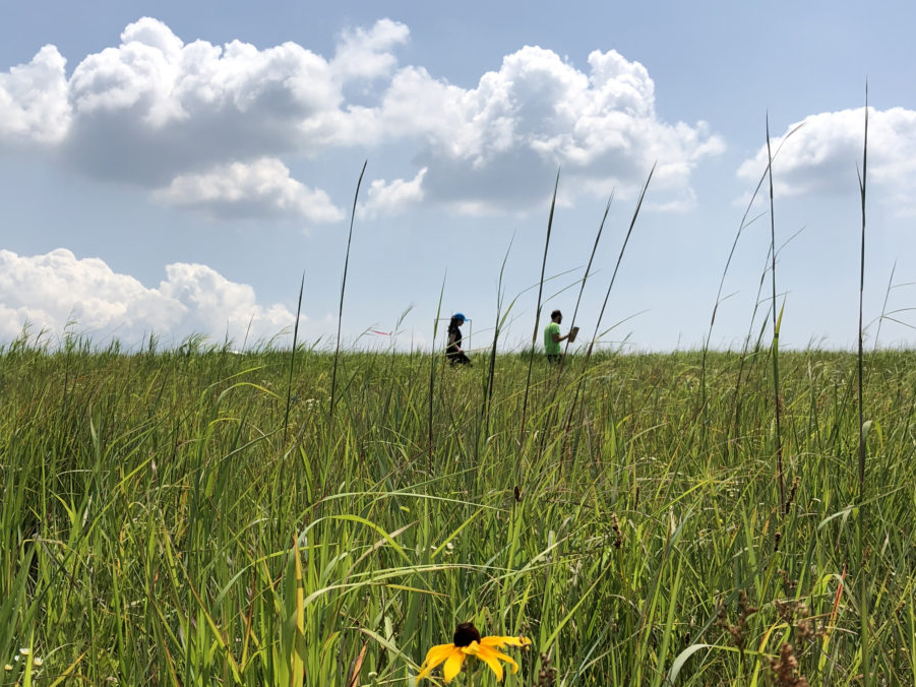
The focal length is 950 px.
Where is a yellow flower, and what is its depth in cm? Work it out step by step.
Pixel: (470, 647)
Opposite edges: (422, 662), (530, 643)
Apparent span = √((530 − 422)² + (662 − 643)²) = 110 px
Actual span ≈ 7.0 cm
Depth = focal length × actual span ÷ apparent span = 950 × 7.0 ÷ 110 = 60.5 cm
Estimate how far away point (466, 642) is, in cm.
61.2
